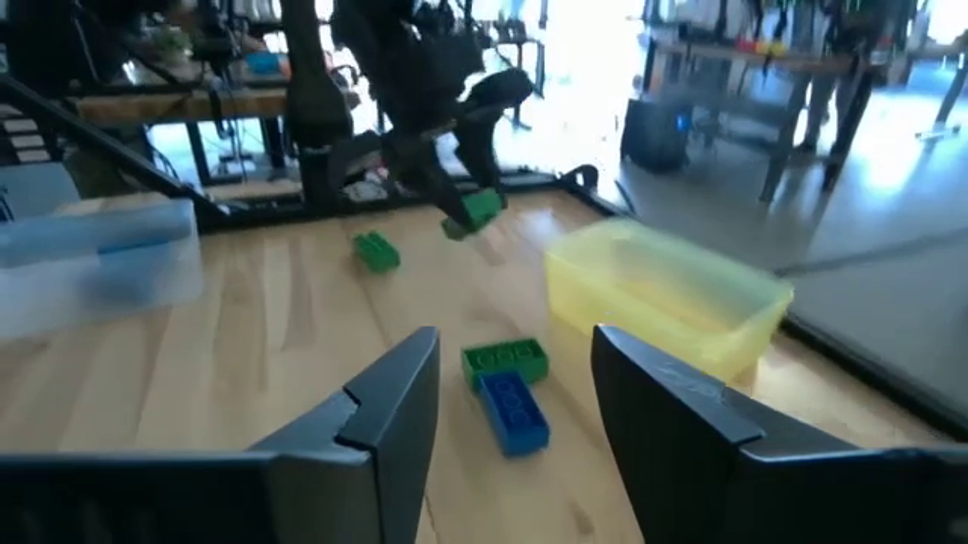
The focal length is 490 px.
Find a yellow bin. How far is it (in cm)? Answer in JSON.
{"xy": [640, 281], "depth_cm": 52.2}
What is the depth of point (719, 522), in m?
0.061
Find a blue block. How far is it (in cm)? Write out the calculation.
Position in the image: (516, 416)
Opposite edges: (498, 372), (531, 452)
Size in pixels = √((531 - 498)² + (452 - 372)²) = 87 px
True size ≈ 6.4 cm
Depth = focal length · true size / size in pixels = 490 · 6.4 / 87 = 36.0 cm
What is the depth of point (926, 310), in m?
2.036
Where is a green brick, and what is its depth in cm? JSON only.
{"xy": [486, 204], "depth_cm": 40.2}
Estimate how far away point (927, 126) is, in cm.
407.3
